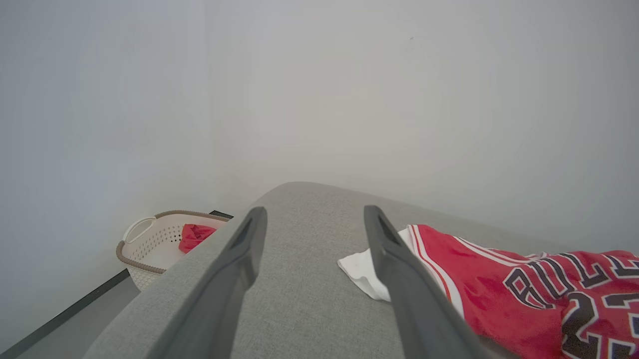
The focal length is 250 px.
### Give me the direct distance from the garment at (499, 279) to the surface at (372, 114). A rough figure will do. Write numbers in words.
Four hundred sixty-seven millimetres.

### Which would the camera see as farther away: the garment at (499, 279) or the surface at (104, 258)?
The surface at (104, 258).

### What distance is the surface at (531, 171) from the camera at? A rough figure will do. Write numbers in words.
Five hundred seventy-three millimetres.

### Guess how far the surface at (137, 289) is from the lens. A rough figure will do. Write numbers in words.
Six hundred thirty-six millimetres.

### Estimate the camera's range to the surface at (192, 18). A rough figure will do. Write numbers in words.
Six hundred eighty-two millimetres.

### Would the surface at (284, 132) be more than 400 millimetres from the camera in this shot? Yes or no?
Yes.

### I'd like the distance from the camera to the surface at (372, 114). A rough figure will do. Write numbers in words.
Six hundred forty-one millimetres.

### Checking: how far is the surface at (172, 65) from my camera right now? A rough figure will do. Write numbers in words.
Six hundred sixty-five millimetres.

